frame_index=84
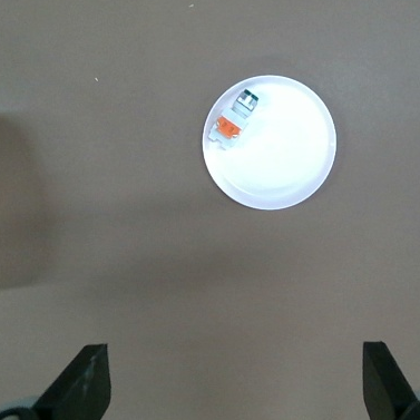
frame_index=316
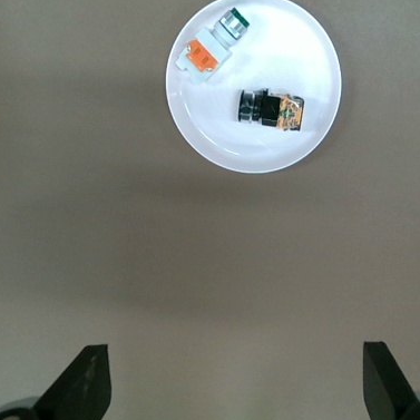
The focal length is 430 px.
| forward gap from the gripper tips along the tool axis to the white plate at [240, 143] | 33 centimeters. |
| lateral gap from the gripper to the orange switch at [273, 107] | 2 centimeters right. |
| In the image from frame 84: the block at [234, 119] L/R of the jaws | Left. |
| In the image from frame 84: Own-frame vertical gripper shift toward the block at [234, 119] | Up. |
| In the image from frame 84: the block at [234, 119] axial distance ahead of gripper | 43 centimeters. |
